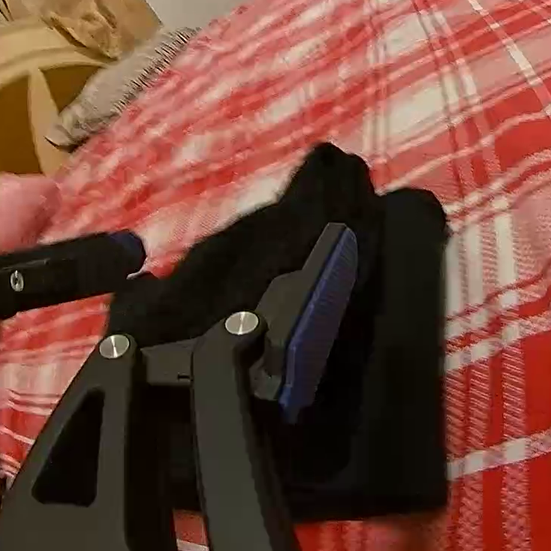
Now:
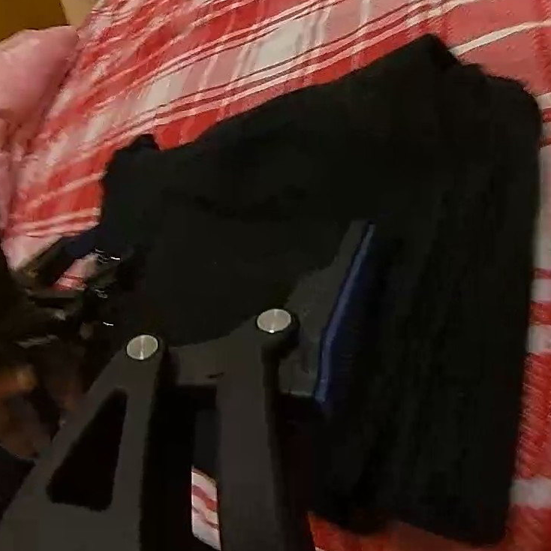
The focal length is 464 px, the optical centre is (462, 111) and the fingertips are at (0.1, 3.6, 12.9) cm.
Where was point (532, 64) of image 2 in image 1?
[448, 184]
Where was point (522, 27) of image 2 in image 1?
[442, 159]
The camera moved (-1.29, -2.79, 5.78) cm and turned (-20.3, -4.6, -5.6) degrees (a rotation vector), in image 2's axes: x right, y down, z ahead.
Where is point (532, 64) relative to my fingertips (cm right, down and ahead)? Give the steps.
Match in image 1: (448, 184)
Lens distortion: small
Corrected for the turn = (448, 184) rotated by (20.3, 4.6, 5.6) degrees = (487, 18)
Parallax in y = 18 − 64 = -46 px
Pixels from centre = 18 − 111 = -93 px
Depth = (focal length × move down − pixels from centre × move ahead) / parallax = (464 × (-2.79) − (-93) × 5.78) / (-46) = (-1294.56 − (-537.54)) / (-46) = -757.02 / (-46) = 16.5 cm
Right of the camera = (x − centre x) × depth / focal length = (532 − 462) × 16.5 / 464 = 2.5 cm
Down from the camera = (y − centre y) × depth / focal length = (64 − 111) × 16.5 / 464 = -1.7 cm
From the fingertips = (right, down, depth) − fingertips = (2.5, -1.7, 16.5) − (0.1, 3.6, 12.9) = (2.4, -5.3, 3.6) cm
Between the fingers? no
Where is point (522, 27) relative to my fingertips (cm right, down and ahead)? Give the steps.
Match in image 1: (442, 159)
Lens distortion: small
Corrected for the turn = (442, 159) rotated by (20.3, 4.6, 5.6) degrees = (483, -8)
Parallax in x = 483 − 522 = -39 px
Pixels from centre = 483 − 462 = 21 px
Depth = (focal length × move right − pixels from centre × move ahead) / parallax = (464 × (-1.29) − 21 × 5.78) / (-39) = (-598.56 − 121.38) / (-39) = -719.94 / (-39) = 18.5 cm
Right of the camera = (x − centre x) × depth / focal length = (522 − 462) × 18.5 / 464 = 2.4 cm
Down from the camera = (y − centre y) × depth / focal length = (27 − 111) × 18.5 / 464 = -3.3 cm
From the fingertips = (right, down, depth) − fingertips = (2.4, -3.3, 18.5) − (0.1, 3.6, 12.9) = (2.3, -6.9, 5.6) cm
Between the fingers? no
